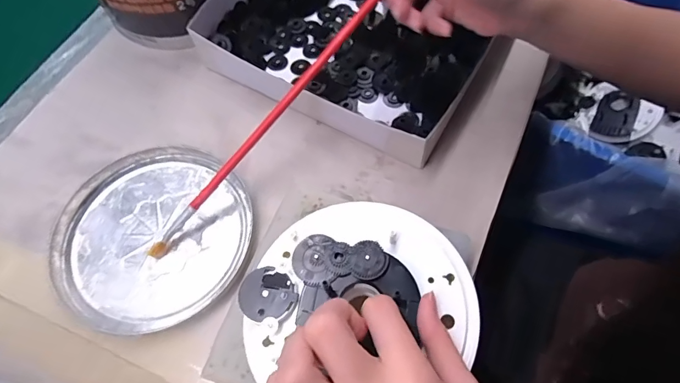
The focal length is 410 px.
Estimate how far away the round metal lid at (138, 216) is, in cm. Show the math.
Edges: (50, 242), (251, 241)
Physical span ≈ 13.8 cm
Apparent span = √((251 - 50)² + (242 - 241)²) = 201 px
Depth = focal length · physical span / apparent span = 410 · 13.8 / 201 = 28.1 cm
